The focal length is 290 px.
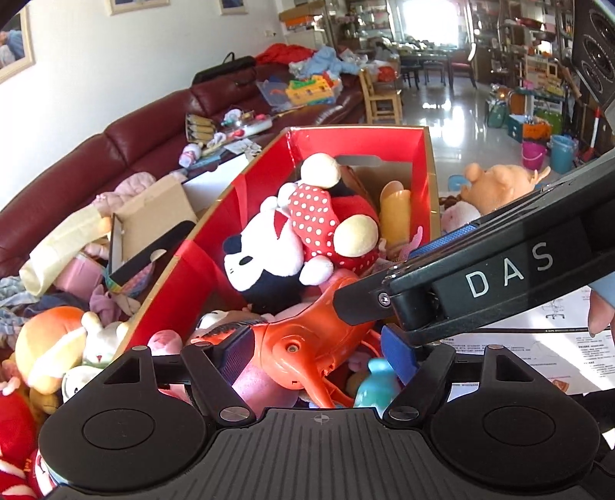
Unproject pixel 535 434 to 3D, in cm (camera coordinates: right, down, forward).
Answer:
(4.9, 3.9, 4.2)

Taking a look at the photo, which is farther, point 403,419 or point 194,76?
point 194,76

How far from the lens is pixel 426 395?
0.220 ft

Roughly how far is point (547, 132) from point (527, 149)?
0.646 meters

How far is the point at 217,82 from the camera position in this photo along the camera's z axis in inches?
67.60

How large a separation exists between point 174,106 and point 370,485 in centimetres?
197.6

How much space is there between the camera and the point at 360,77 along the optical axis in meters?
2.344

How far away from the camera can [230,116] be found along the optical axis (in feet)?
5.388

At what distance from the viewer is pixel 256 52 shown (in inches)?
88.01

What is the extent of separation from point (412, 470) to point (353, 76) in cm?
306.1

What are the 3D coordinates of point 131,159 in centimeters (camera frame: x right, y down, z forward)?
(-103.2, -55.6, 125.3)

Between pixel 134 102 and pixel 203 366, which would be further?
pixel 134 102

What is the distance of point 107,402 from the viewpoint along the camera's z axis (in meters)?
0.054

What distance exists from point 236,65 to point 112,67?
3.624 feet

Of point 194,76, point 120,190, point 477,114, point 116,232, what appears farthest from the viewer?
point 477,114

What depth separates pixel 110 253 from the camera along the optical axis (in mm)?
598

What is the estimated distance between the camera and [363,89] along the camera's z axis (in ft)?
7.871

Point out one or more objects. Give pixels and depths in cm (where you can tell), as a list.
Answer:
- dark red leather sofa (127, 142): 121.3 cm
- blown-out white window (429, 17)
- glossy pale tiled floor (454, 112): 280.4 cm
